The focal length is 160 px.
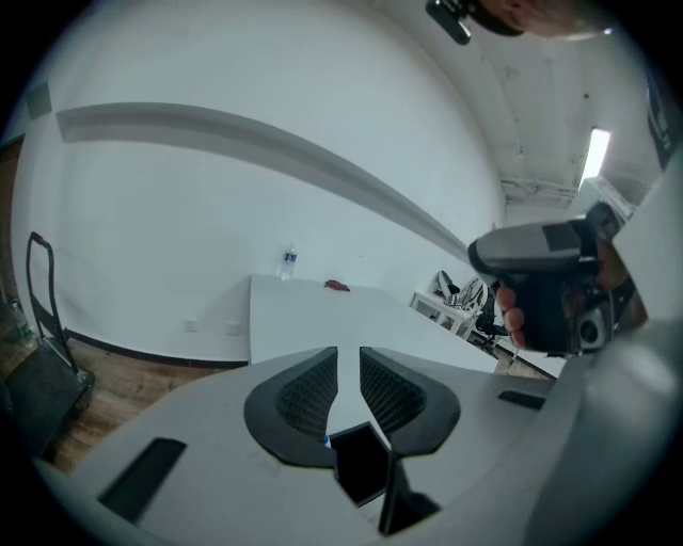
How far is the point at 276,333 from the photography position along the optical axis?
1.474 feet

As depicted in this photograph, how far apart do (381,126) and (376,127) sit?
4.5 cm

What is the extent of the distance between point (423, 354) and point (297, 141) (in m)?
1.032

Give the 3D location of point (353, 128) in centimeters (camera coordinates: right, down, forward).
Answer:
(5.5, -71.2, 63.9)

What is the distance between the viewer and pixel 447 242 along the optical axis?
1.614 m

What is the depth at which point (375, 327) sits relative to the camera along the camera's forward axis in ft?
2.135

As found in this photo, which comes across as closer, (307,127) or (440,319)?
(307,127)

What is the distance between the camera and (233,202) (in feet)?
2.071

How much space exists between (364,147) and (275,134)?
1.421 ft

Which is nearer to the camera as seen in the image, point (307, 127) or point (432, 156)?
point (307, 127)

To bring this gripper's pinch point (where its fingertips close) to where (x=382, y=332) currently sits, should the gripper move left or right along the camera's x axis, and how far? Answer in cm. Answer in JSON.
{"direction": "right", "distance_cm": 15.6}

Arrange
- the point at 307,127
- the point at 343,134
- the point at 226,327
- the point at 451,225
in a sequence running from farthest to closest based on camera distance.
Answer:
the point at 451,225
the point at 226,327
the point at 343,134
the point at 307,127

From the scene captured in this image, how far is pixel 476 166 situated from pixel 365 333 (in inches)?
84.53

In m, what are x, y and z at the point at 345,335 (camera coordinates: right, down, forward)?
(0.009, 0.222, 0.543)

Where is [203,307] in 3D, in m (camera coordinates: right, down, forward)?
(-0.766, 0.195, 0.715)

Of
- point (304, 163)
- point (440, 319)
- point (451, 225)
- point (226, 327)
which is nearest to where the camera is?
point (304, 163)

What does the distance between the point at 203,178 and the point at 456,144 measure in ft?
6.164

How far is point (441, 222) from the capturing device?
4.033 feet

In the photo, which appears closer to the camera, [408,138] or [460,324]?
[408,138]

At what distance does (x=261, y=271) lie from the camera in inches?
32.27

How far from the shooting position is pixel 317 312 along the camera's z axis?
0.638 meters

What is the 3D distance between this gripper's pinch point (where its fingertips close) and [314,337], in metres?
0.417

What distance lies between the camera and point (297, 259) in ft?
2.933

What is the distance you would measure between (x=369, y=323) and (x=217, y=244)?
807 mm

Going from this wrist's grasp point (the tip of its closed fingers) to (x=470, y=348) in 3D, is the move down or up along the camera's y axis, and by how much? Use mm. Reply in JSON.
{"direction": "down", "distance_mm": 327}

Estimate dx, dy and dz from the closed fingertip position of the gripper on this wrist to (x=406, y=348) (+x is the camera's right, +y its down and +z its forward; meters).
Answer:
(0.231, 0.233, 0.441)

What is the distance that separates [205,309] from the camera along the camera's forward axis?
2.376 ft
